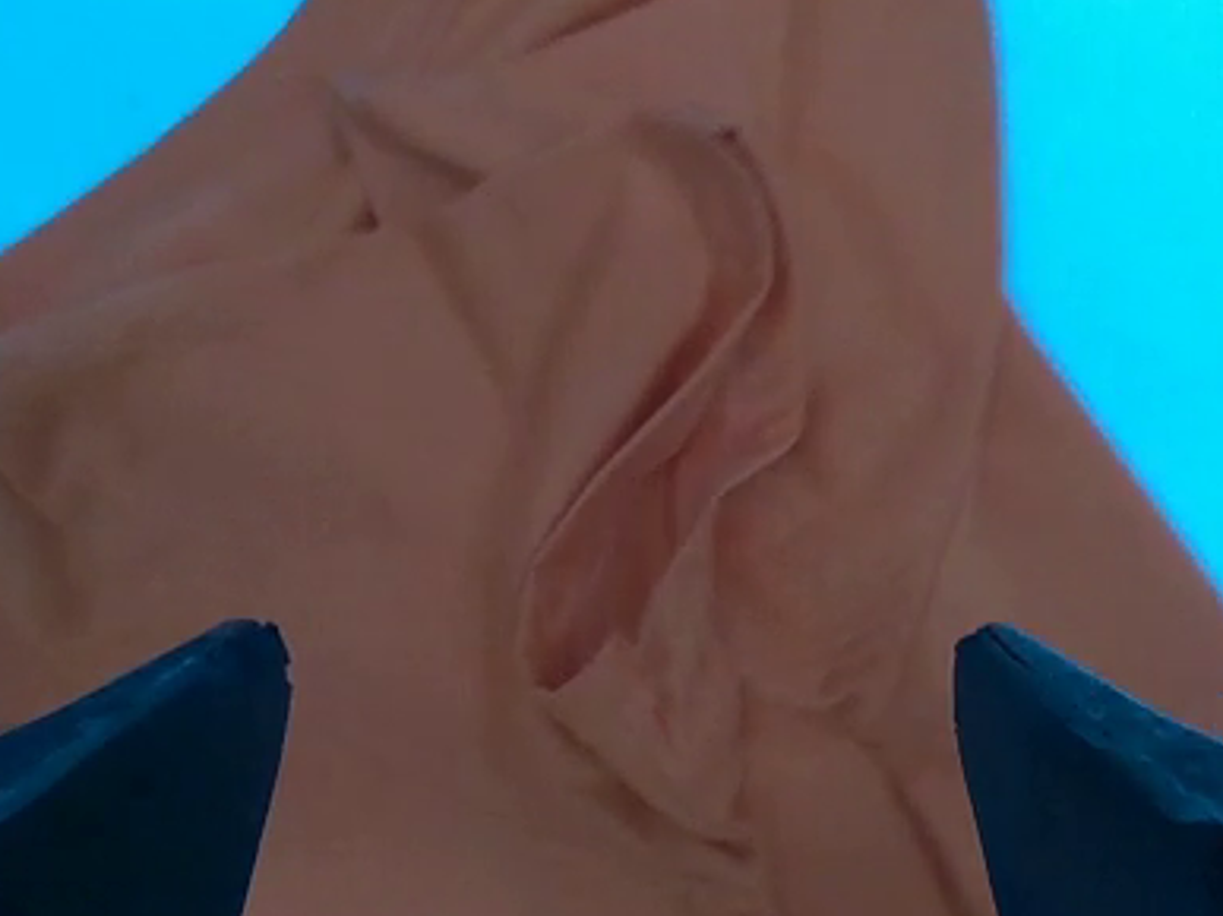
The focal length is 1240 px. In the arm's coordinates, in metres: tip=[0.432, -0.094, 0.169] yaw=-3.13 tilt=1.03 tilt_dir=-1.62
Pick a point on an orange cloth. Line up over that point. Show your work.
Orange cloth: pixel (551, 352)
Spot straight below the gripper: (594, 665)
Offset right in the image ≈ -0.009 m
Offset up in the image ≈ 0.069 m
Image right, in the arm's axes = (cos(yaw), sin(yaw)) = (cos(-3.13), sin(-3.13)) = (-1.000, -0.012)
Image up, in the arm's axes = (-sin(yaw), cos(yaw)) = (0.012, -1.000)
Move = offset right × image right + offset up × image up = -0.009 × (-1.000, -0.012) + 0.069 × (0.012, -1.000) = (0.010, -0.069) m
Goal = tip + move = (0.432, -0.094) + (0.010, -0.069) = (0.442, -0.163) m
Length of the move = √(0.010² + (-0.069)²) = 0.070 m
Lined up already (within 0.02 m)? 0.070 ≥ 0.02, so no
